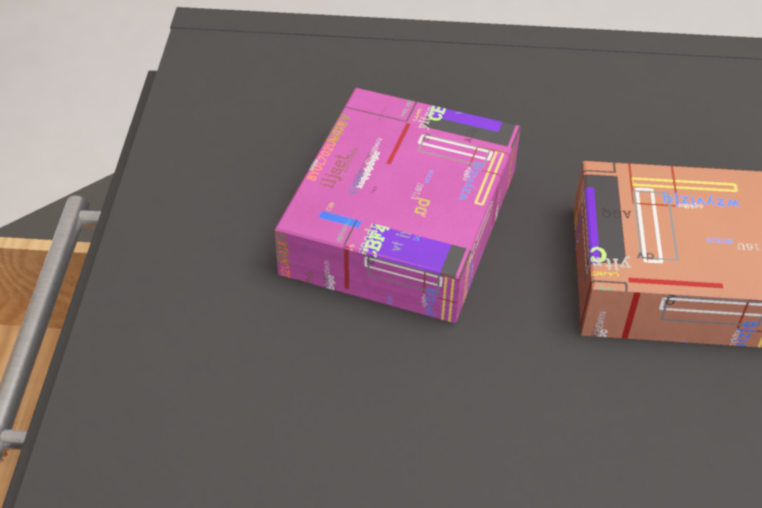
Distance (point (262, 5), the box at (399, 204)) = 199.4 centimeters.
distant one of point (528, 460), point (633, 131) = Point (633, 131).
distance point (633, 131) to point (58, 312) = 37.0 centimeters.
camera-to-box at (399, 204) distance = 41.8 centimeters.
